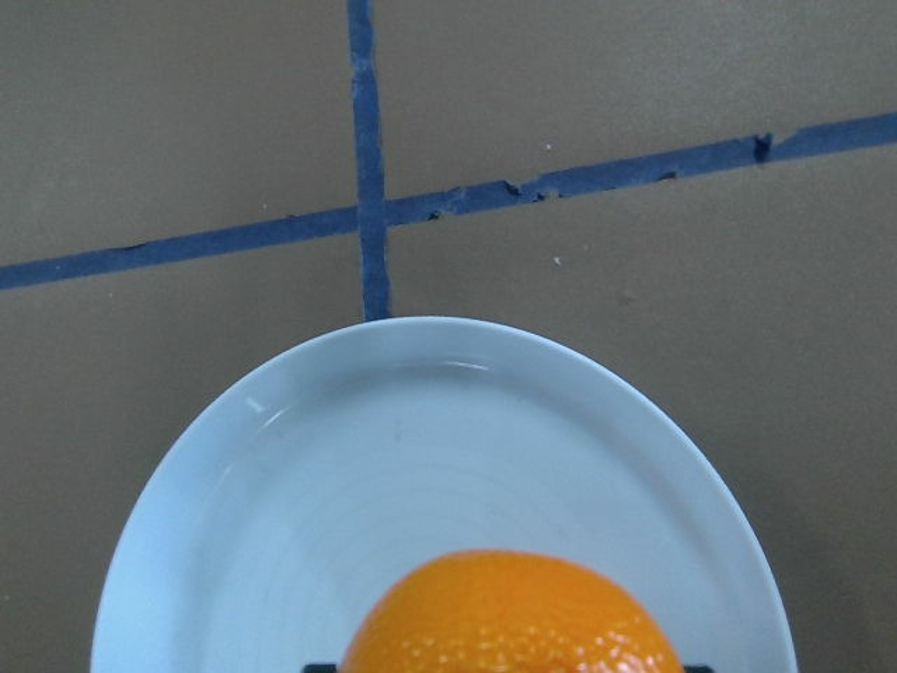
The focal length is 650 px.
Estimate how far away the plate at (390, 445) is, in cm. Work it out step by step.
Actual size: about 16.9 cm
Opposite edges: (142, 494), (730, 494)
Size in pixels = 730 - 142 = 588 px
Depth = focal length * actual size / size in pixels = 650 * 16.9 / 588 = 18.7 cm
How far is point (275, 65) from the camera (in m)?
0.253
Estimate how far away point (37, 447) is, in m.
0.235
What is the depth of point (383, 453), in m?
0.202
